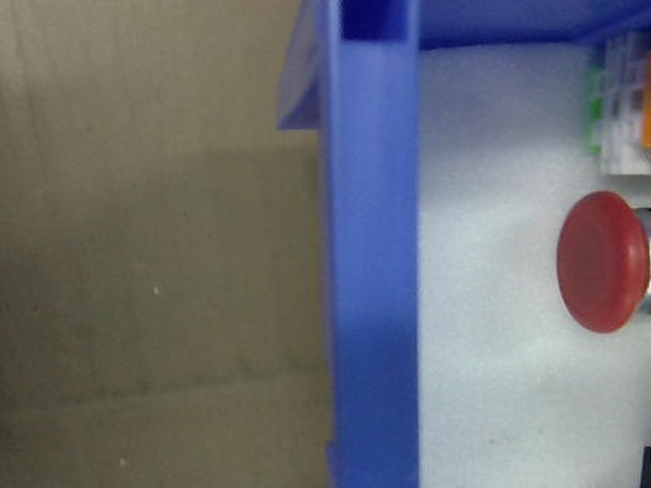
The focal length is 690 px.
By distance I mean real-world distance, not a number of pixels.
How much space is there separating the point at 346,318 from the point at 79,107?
7.92 inches

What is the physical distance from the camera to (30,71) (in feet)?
0.848

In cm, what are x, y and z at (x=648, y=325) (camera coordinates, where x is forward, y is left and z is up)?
(27.2, -12.9, -3.3)

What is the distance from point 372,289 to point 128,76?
19.7 cm

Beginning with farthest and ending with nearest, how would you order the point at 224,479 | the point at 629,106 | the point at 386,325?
the point at 224,479
the point at 629,106
the point at 386,325

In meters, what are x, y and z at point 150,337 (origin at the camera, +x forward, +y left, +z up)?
(0.273, 0.070, -0.037)

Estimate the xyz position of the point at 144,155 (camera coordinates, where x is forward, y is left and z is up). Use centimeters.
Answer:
(26.5, 6.9, 3.4)

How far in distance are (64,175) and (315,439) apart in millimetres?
146

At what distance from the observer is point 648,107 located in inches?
8.95

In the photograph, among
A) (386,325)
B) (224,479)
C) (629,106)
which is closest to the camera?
(386,325)

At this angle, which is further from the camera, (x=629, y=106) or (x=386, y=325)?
(x=629, y=106)

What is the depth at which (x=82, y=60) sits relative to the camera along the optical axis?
25.9 centimetres

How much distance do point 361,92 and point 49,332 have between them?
0.219m

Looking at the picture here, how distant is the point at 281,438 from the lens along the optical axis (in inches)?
11.10

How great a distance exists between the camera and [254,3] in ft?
0.857

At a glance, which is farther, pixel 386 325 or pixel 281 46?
pixel 281 46

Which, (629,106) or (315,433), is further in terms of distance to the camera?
(315,433)

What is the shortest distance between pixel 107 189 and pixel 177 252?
3.6 centimetres

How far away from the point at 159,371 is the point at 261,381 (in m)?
0.041

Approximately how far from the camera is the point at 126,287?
0.270m

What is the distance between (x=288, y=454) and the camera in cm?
28.3

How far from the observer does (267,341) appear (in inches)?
10.86

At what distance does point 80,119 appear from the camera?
0.262 m
